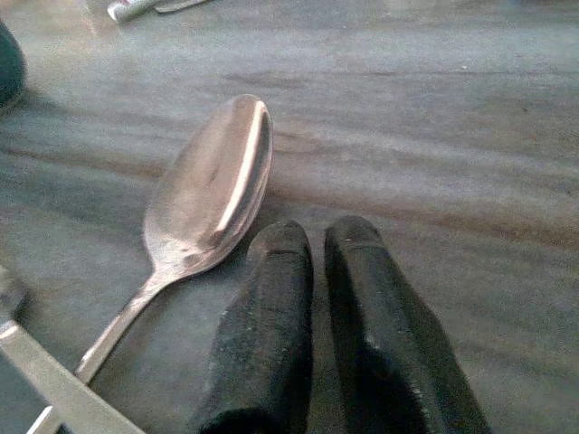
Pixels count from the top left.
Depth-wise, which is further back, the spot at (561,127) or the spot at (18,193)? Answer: In terms of distance to the camera, between the spot at (561,127) and the spot at (18,193) the larger belongs to the spot at (18,193).
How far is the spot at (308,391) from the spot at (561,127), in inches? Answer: Between the spot at (308,391) and the spot at (561,127), the distance is 5.1 in.
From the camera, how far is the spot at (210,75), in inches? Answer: The image puts the spot at (210,75) at a depth of 7.9 in.
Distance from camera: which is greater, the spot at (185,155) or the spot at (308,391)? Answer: Of the spot at (185,155) and the spot at (308,391), the camera is farther from the spot at (185,155).
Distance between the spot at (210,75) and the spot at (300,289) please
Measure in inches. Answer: From the spot at (210,75) to the spot at (300,289) it is 6.6 in.
